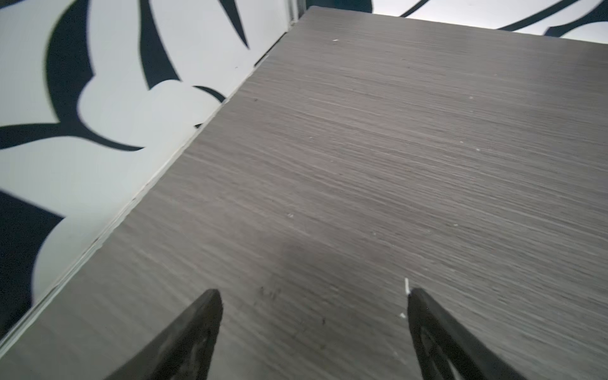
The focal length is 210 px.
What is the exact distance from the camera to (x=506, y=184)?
187 millimetres

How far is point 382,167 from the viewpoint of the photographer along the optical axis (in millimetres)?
206

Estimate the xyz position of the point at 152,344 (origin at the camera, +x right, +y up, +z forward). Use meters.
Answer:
(-0.048, -0.046, 0.063)

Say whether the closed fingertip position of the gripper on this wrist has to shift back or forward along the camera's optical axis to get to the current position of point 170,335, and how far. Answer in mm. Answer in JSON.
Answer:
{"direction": "back", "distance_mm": 28}

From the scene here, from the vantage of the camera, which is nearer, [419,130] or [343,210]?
[343,210]

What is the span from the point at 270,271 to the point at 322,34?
1.130ft

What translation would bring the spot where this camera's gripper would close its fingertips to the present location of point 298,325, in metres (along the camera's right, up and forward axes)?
(-0.009, -0.041, 0.050)

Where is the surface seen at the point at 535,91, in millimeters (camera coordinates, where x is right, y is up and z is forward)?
(257, 96, 244)

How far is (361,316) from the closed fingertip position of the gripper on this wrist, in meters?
0.070

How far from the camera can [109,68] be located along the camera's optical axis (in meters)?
0.212

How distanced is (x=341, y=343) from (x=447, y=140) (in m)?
0.199

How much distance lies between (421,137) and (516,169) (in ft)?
0.276

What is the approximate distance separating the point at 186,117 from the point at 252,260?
0.778ft

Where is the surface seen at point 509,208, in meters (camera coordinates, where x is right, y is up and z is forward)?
(0.163, -0.021, 0.175)

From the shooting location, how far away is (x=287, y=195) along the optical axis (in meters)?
0.197

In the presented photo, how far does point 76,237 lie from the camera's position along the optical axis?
8.74 inches

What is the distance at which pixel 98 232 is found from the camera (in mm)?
238

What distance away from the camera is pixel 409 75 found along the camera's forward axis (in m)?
0.275

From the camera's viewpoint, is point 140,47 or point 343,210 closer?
point 343,210

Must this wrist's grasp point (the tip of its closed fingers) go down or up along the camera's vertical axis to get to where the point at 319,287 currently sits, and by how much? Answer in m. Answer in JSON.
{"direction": "down", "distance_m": 0.021}

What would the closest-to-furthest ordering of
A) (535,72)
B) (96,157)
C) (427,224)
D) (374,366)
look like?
(374,366) → (427,224) → (96,157) → (535,72)

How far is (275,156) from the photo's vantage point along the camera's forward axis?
0.222m

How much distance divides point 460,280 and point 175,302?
0.208 metres

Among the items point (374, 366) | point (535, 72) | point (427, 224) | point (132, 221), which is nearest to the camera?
point (374, 366)

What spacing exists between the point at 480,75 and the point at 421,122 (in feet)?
0.384

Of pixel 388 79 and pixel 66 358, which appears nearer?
pixel 66 358

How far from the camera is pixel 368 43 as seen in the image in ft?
1.058
